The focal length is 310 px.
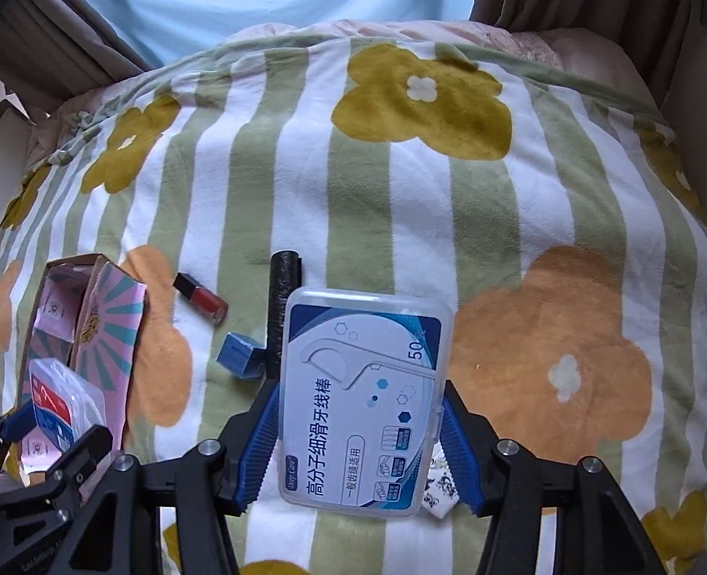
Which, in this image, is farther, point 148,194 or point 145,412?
point 148,194

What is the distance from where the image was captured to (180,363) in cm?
30.9

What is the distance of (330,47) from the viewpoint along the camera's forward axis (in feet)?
1.221

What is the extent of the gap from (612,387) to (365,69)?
46.3cm

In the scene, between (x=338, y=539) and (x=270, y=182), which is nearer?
(x=338, y=539)

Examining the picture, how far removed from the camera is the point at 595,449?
16.9 cm

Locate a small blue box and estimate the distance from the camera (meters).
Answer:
[243,355], 0.266 meters

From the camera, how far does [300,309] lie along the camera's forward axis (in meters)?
0.104

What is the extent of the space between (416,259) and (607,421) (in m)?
0.232

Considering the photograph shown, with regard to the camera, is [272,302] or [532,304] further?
[272,302]

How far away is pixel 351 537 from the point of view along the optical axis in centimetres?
20.8

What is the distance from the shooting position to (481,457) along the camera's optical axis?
0.069 metres

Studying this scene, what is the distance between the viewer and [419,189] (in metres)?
0.276

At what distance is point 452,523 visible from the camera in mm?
195

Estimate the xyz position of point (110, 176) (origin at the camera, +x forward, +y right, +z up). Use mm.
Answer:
(378, -413, 198)

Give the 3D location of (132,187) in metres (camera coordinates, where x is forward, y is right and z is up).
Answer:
(0.367, -0.342, 0.161)

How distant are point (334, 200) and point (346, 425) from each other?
0.835 feet

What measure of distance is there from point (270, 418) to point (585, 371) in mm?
249
